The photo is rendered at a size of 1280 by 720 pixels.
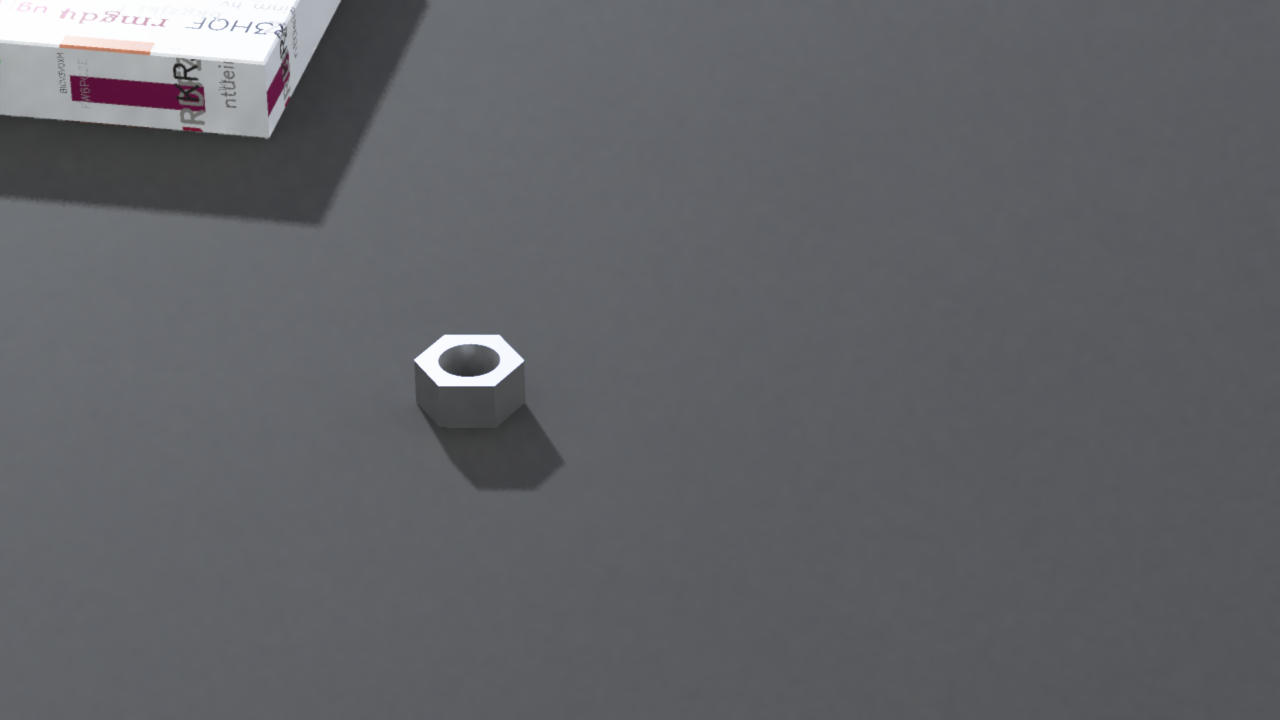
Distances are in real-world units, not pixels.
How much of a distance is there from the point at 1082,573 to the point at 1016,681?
0.050 meters

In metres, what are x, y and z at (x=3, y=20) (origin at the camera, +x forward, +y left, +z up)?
(1.407, 0.190, 0.101)

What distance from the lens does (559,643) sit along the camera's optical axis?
46.43 inches

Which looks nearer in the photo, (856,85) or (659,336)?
(659,336)

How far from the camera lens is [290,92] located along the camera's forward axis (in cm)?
141.6

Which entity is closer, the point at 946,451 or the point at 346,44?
the point at 946,451

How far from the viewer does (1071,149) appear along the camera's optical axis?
138.7 cm

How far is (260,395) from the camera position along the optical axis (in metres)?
1.278

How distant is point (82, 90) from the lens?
1.400 m

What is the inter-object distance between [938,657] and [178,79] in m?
0.342

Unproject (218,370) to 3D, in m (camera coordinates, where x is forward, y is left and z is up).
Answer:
(1.289, 0.115, -0.003)

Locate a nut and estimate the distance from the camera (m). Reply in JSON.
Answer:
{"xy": [469, 381], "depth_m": 1.258}

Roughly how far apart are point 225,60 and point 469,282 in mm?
115

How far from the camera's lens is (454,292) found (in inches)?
52.06

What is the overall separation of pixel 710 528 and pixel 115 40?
0.924ft

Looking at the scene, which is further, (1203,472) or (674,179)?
(674,179)

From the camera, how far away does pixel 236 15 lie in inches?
55.42

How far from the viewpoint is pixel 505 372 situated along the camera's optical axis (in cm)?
126.1
